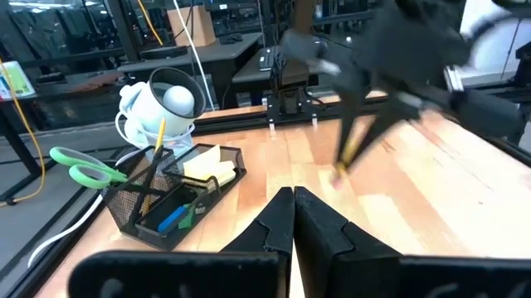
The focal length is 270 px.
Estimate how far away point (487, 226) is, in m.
0.33
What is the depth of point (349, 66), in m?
0.23
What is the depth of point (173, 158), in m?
0.43
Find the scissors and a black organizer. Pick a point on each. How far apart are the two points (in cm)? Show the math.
Scissors: at (93, 174), depth ≈ 31.0 cm
Black organizer: at (159, 187), depth ≈ 40.8 cm
Difference in the image plane ≈ 4.8 cm
Depth difference = 40.8 - 31.0 = 9.8 cm
Straight-line distance = sqrt(difference in the image plane^2 + depth difference^2) = sqrt(4.8^2 + 9.8^2) = 10.9 cm
